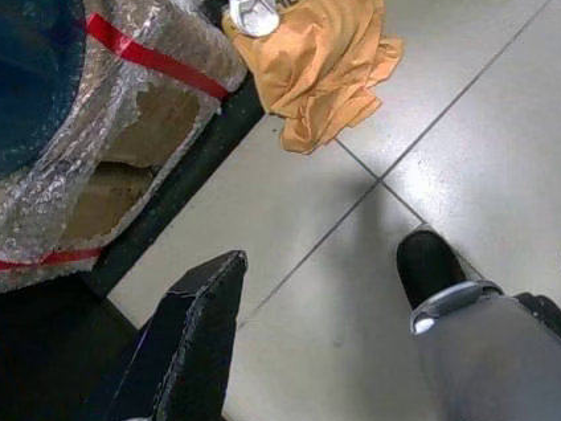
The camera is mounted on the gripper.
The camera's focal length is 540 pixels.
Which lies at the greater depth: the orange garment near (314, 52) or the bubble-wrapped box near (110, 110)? The orange garment
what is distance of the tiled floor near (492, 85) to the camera Approx. 595 millimetres
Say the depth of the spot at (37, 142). Approx. 414 millimetres
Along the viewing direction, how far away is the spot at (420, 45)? Approx. 608 millimetres
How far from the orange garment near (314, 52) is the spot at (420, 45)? Approx. 132 millimetres
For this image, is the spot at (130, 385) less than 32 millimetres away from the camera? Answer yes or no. No
